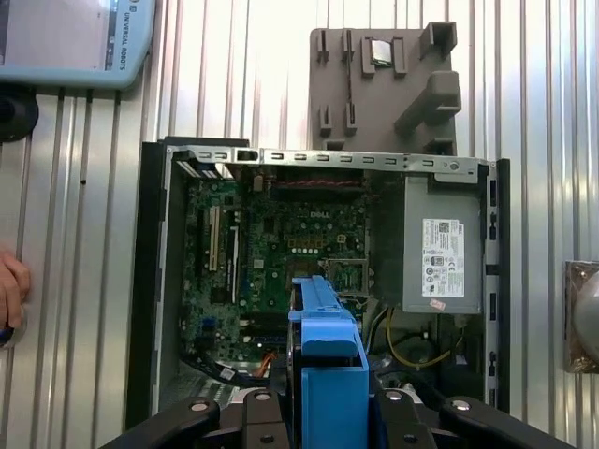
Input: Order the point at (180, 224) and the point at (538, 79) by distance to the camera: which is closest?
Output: The closer one is the point at (180, 224).
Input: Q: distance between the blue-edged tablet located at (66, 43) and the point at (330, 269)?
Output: Approximately 18.7 inches.
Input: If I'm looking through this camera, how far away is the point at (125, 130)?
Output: The camera is 20.8 inches from the point at (125, 130).
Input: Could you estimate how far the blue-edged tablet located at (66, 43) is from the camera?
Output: Close to 19.8 inches.
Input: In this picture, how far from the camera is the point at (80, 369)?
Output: Estimated at 19.7 inches.
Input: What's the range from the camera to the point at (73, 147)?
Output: It's 20.6 inches away.
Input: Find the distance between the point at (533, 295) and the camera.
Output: That's 21.0 inches.
